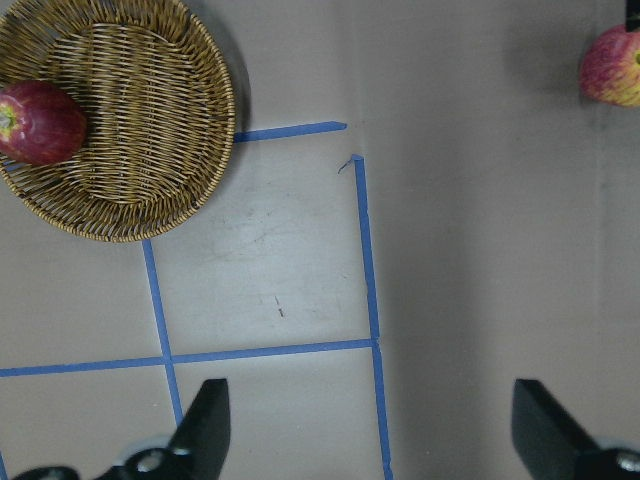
Question: How far does the camera sit from the spot at pixel (246, 455)?
Answer: 53.3 cm

Question: Work out how far the spot at pixel (405, 49) is from the camera's viewpoint.
Answer: 44.6 cm

Question: The spot at pixel (349, 309) and the spot at pixel (178, 21): which of them is farther from the lens?
Answer: the spot at pixel (349, 309)

Question: So how far away from us is the spot at pixel (441, 455) in this picture?
Answer: 52.2 cm

Question: Is the spot at pixel (220, 63) in front of the spot at pixel (15, 452), as seen from the camera? (yes/no)
Answer: yes

Question: Give me the direct distance from the spot at pixel (405, 49) to the spot at pixel (220, 63).
Answer: 17.6 cm

Question: Please determine how far apart the spot at pixel (246, 455) and the spot at pixel (15, 452) are.
Answer: 27.8 cm

